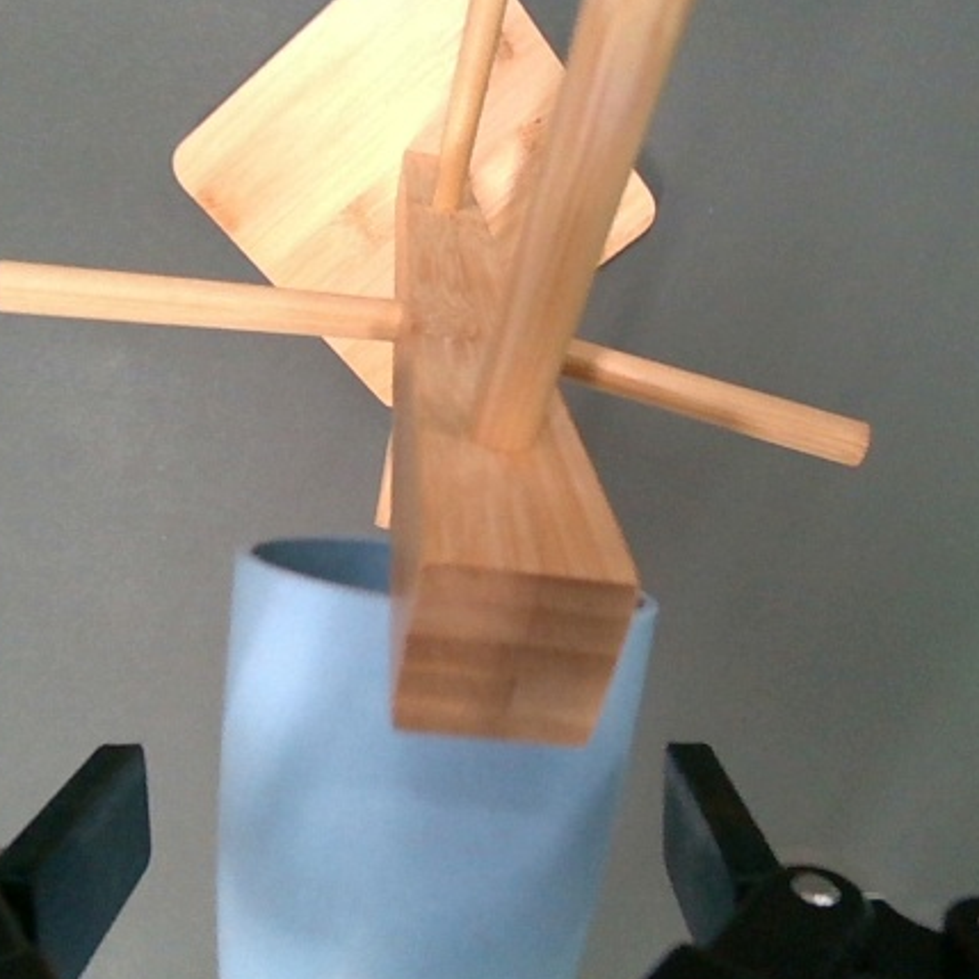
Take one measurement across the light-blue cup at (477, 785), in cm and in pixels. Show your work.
Real span ≈ 6.8 cm
Edge pixels: (223, 768), (617, 795)
Apparent span = √((617 - 223)² + (795 - 768)²) = 395 px
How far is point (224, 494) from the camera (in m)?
0.478
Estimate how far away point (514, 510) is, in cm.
10.9
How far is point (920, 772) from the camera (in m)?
0.586
